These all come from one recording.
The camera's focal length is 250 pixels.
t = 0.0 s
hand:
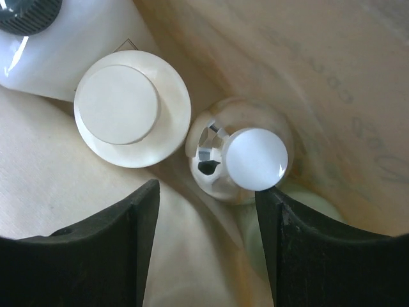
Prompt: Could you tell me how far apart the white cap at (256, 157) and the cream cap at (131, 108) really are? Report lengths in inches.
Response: Best guess: 2.5 inches.

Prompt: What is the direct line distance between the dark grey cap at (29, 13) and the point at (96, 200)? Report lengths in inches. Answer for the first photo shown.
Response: I'd say 3.6 inches.

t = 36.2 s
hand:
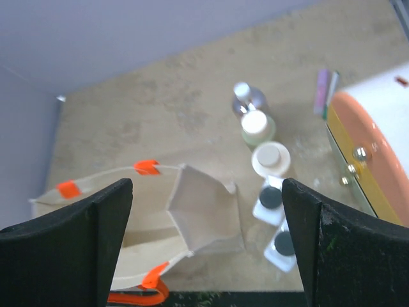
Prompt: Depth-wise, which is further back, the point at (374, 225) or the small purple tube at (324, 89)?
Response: My answer is the small purple tube at (324, 89).

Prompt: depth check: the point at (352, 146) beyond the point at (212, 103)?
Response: nope

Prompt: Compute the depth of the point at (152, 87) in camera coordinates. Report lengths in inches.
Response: Maybe 32.3 inches.

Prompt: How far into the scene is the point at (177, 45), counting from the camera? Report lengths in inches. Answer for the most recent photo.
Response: The depth is 31.8 inches.

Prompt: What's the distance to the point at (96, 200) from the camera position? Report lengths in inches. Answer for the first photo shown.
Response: Approximately 5.6 inches.

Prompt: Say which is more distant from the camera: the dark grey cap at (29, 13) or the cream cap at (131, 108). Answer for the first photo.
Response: The cream cap is the farther one.

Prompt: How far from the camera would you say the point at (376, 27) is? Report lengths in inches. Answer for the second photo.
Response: About 23.3 inches from the camera.

